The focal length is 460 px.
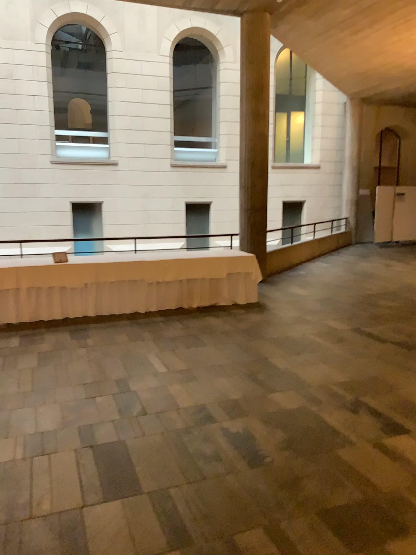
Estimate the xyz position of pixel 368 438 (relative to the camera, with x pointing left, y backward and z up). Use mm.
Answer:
(-1069, -3066, -1103)

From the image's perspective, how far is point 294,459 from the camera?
2.80 m

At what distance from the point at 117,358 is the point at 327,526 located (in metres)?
2.84

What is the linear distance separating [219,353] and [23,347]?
2086mm

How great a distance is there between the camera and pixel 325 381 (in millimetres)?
4031

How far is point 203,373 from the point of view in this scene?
167 inches

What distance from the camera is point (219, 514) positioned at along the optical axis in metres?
2.32

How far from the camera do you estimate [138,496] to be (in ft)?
8.03

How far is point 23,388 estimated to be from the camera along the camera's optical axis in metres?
3.85

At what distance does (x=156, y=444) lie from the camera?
117 inches

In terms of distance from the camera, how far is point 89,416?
11.0 ft

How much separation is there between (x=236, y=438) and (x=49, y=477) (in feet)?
3.84

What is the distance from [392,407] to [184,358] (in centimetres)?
200

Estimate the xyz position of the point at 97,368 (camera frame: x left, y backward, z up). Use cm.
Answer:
(102, -431, -91)

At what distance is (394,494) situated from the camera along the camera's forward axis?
2484 millimetres

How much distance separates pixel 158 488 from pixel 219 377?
5.46 feet

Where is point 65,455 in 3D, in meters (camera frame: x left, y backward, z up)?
(0.88, -2.85, -1.13)
